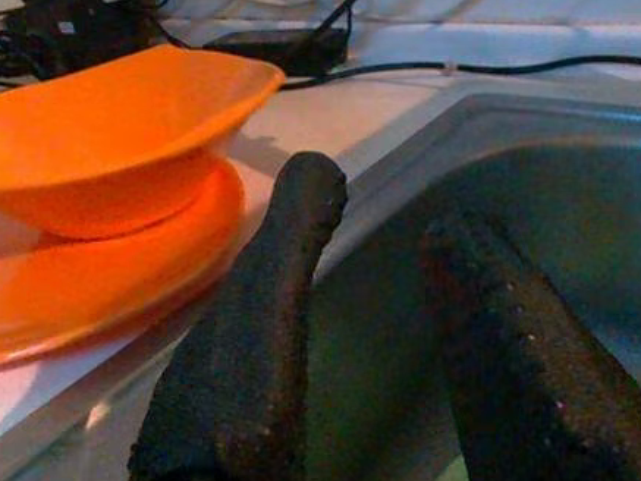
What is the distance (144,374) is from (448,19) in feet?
1.270

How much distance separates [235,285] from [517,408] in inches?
1.44

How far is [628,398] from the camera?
63mm

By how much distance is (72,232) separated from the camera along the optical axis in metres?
0.290

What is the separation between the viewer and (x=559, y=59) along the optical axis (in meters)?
0.430

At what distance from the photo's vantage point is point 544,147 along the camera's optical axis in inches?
14.09

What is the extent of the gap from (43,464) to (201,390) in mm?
163

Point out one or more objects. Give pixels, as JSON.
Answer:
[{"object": "orange bowl", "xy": [84, 153]}]

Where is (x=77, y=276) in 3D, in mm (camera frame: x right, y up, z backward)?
(-114, -16, -278)

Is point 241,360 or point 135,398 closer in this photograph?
point 241,360

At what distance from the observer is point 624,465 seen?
0.187 feet

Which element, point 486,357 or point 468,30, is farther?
point 468,30

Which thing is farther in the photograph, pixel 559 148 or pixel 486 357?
pixel 559 148

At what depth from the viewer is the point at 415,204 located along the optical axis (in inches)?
12.98

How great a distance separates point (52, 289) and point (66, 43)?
1.456 feet

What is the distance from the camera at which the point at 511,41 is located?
1.463 feet

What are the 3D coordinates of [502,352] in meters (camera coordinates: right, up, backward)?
(0.022, -0.013, -0.071)

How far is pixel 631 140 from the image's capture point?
0.342 metres
